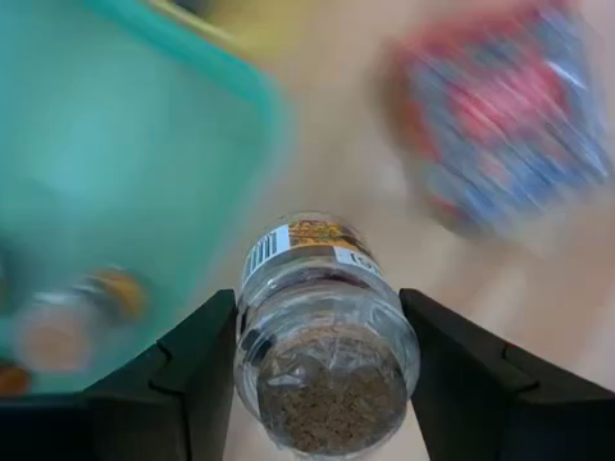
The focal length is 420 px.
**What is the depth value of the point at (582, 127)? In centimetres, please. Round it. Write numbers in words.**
Sixteen centimetres

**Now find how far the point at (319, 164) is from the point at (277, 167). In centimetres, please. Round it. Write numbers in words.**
Two centimetres

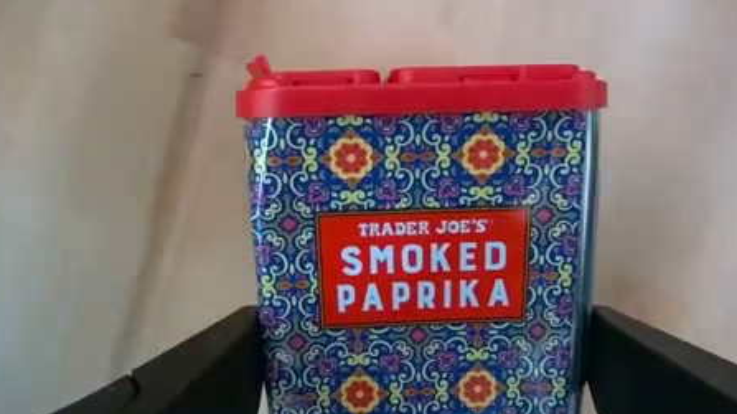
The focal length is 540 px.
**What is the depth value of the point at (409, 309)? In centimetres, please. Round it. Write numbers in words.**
Nine centimetres

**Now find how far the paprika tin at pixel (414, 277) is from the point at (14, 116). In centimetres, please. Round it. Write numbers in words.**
Nine centimetres

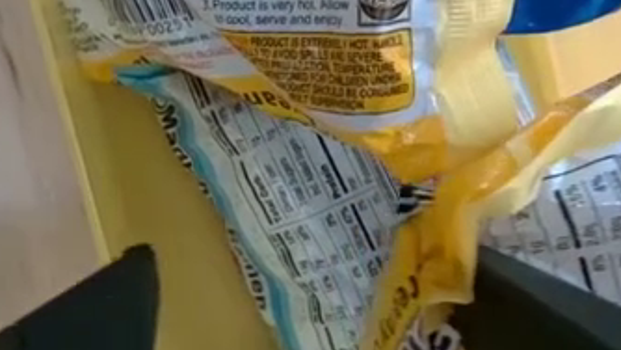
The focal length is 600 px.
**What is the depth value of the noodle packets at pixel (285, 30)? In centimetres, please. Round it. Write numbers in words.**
Ten centimetres

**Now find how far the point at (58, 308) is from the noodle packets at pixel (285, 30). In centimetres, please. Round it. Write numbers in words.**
Six centimetres

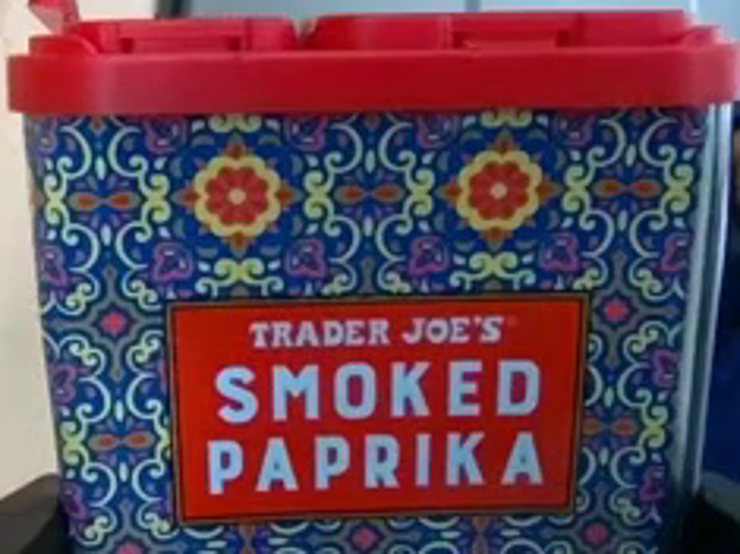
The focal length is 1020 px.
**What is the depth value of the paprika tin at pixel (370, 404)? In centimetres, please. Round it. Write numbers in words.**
Nine centimetres

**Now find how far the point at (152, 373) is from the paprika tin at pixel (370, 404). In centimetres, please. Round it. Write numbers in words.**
Two centimetres

